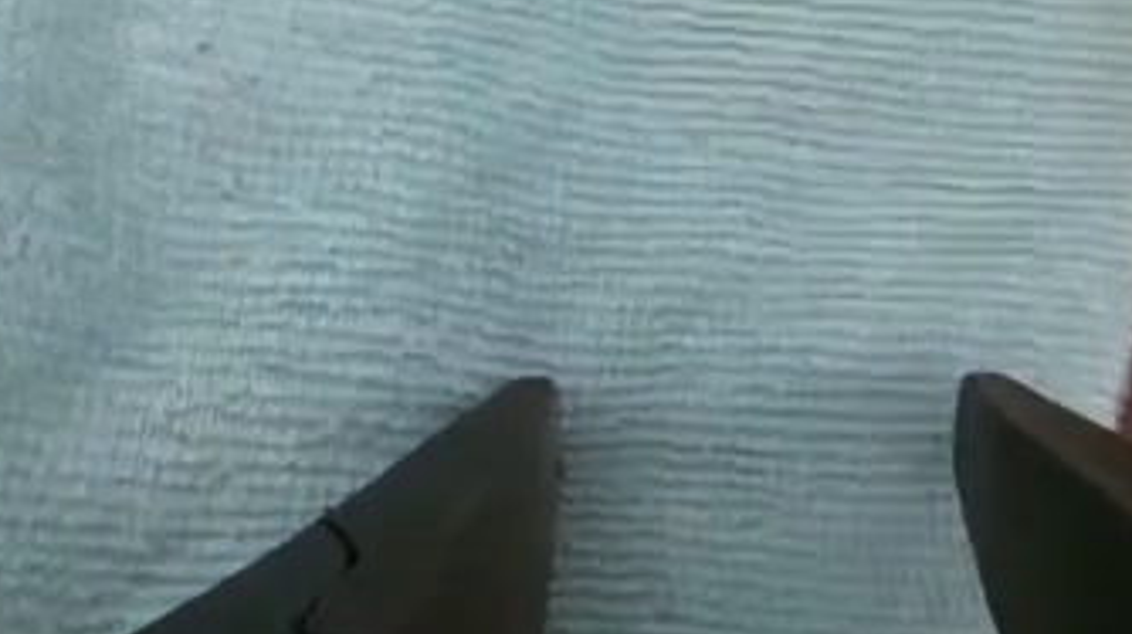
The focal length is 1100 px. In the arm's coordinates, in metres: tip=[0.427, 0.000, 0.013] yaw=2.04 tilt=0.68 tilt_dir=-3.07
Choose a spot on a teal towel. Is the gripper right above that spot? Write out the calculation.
Teal towel: pixel (520, 62)
Going straight down, the gripper lands at: (722, 444)
Gap right in the picture ~ -0.024 m
Gap up in the picture ~ 0.044 m
Picture right, in the arm's axes = (cos(yaw), sin(yaw)) = (cos(2.04), sin(2.04)) = (-0.452, 0.892)
Picture up, in the arm's axes = (-sin(yaw), cos(yaw)) = (-0.892, -0.452)
Move = gap right * picture right + gap up * picture up = -0.024 * (-0.452, 0.892) + 0.044 * (-0.892, -0.452) = (-0.028, -0.041) m
Target = tip + move = (0.427, 0.000) + (-0.028, -0.041) = (0.399, -0.041) m
Length of the move = sqrt((-0.028)**2 + (-0.041)**2) = 0.050 m
Lined up (within 0.02 m)? 0.050 >= 0.02, so no
